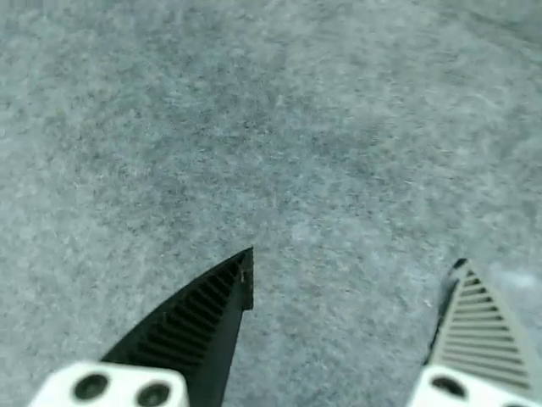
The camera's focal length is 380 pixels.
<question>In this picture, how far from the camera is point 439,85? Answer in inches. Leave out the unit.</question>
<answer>6.3</answer>
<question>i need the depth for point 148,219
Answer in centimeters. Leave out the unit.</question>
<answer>18.6</answer>
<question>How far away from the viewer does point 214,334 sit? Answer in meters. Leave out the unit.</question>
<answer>0.094</answer>
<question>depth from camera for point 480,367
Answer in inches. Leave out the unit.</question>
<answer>3.0</answer>
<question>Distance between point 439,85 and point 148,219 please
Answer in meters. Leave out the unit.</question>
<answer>0.143</answer>
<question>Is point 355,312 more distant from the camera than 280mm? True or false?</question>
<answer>false</answer>
